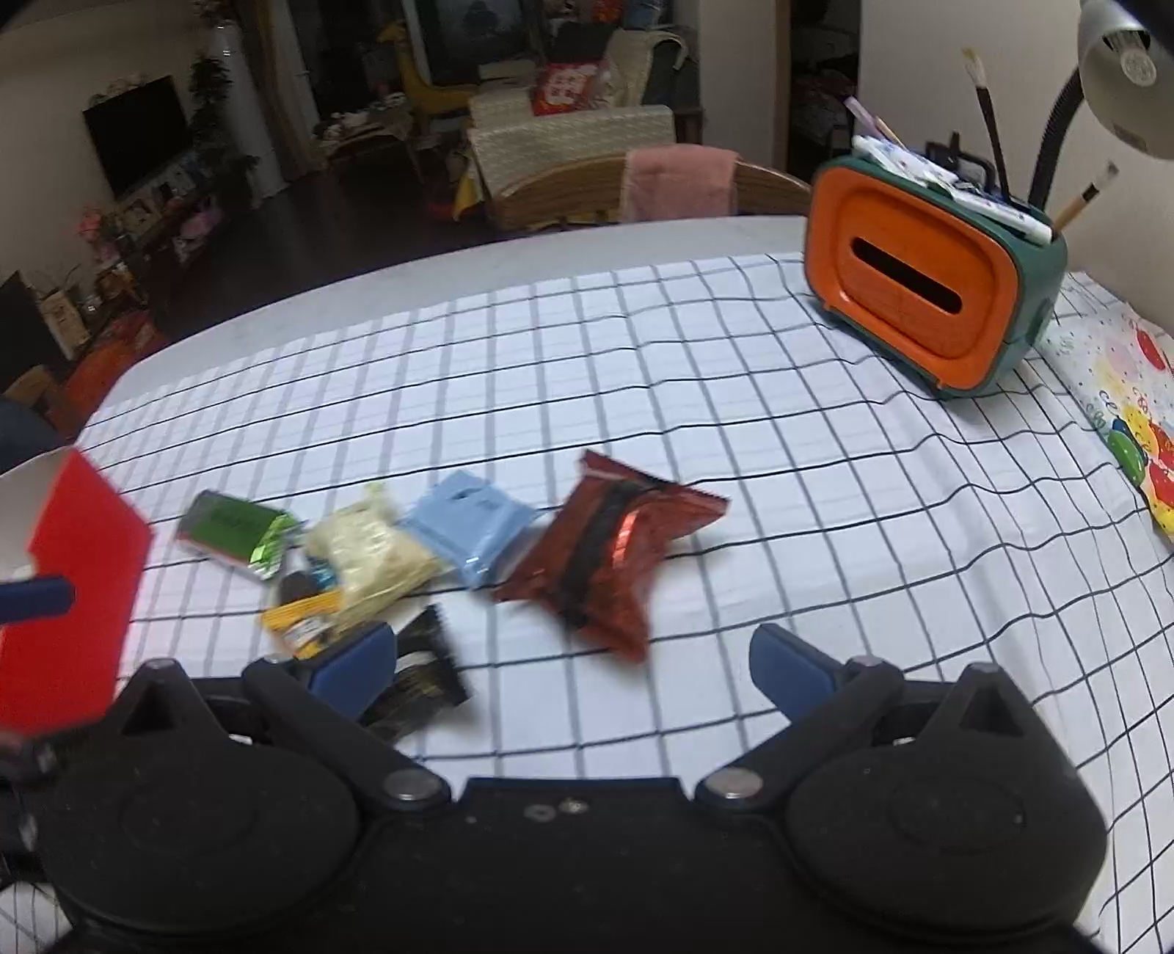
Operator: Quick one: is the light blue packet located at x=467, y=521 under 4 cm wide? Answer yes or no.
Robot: No
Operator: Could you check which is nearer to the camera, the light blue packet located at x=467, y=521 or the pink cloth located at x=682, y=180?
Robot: The light blue packet
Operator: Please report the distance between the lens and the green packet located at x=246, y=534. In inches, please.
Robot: 12.4 in
